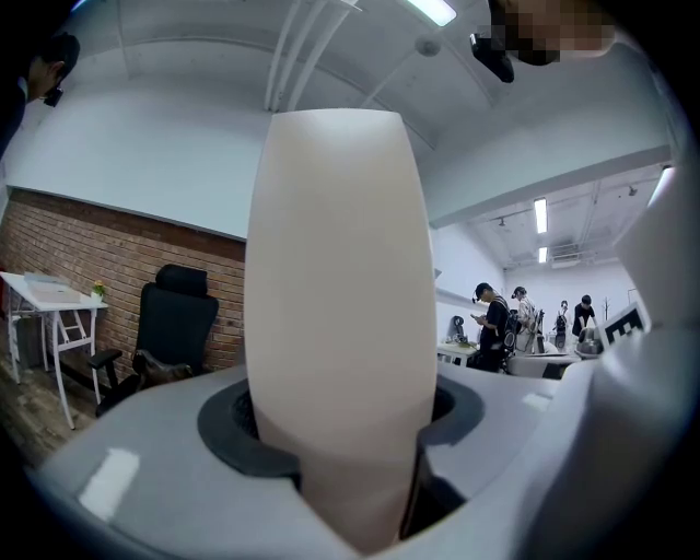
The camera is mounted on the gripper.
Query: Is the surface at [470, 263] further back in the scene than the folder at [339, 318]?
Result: Yes.
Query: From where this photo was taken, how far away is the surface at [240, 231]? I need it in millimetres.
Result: Roughly 949 millimetres.
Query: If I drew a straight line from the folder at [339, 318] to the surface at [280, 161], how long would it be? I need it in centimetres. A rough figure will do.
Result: Roughly 7 centimetres.
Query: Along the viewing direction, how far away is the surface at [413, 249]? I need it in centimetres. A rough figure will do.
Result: Roughly 6 centimetres.
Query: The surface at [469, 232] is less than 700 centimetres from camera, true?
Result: Yes.
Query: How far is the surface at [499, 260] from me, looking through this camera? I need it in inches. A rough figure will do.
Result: Roughly 164 inches.
